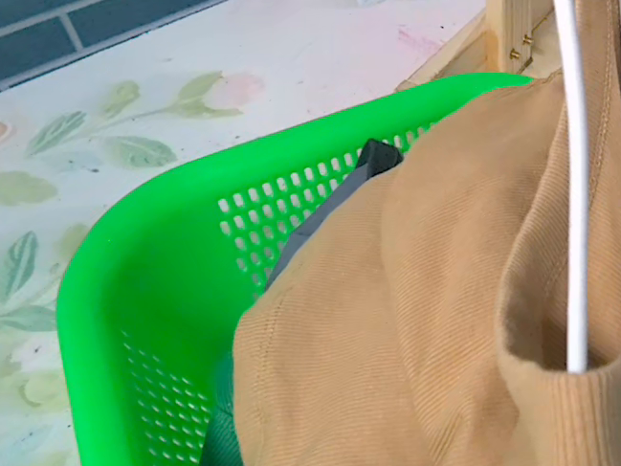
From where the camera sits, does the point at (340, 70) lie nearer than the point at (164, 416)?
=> nope
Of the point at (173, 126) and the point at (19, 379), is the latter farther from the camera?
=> nope
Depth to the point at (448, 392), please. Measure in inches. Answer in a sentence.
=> I'd estimate 8.9 in.
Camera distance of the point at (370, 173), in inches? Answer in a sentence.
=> The depth is 13.7 in.
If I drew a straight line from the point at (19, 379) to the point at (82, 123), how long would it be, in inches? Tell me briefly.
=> Looks like 7.8 in.
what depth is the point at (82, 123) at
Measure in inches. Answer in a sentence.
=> I'd estimate 22.2 in.
